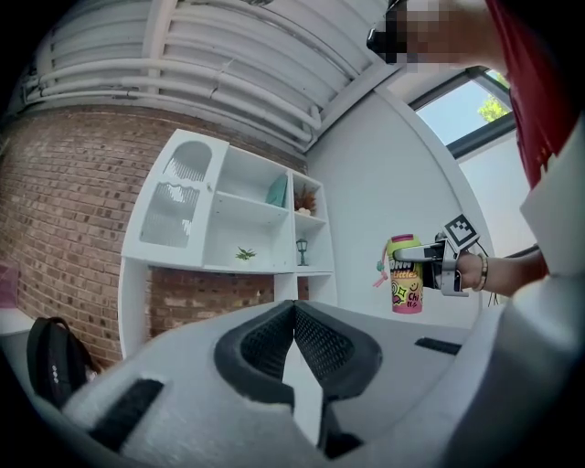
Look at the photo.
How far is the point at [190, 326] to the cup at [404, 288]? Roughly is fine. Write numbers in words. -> Thirty-five centimetres.
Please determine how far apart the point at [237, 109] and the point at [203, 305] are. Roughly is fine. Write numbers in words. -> One hundred fifty-four centimetres.
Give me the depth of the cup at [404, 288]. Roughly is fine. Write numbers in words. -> Twenty-three centimetres.
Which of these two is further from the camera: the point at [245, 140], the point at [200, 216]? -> The point at [245, 140].
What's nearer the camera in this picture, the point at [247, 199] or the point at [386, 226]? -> The point at [247, 199].
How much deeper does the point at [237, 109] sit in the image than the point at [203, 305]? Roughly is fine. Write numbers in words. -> Thirty-one centimetres.
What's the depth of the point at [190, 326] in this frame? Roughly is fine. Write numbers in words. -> Six centimetres.
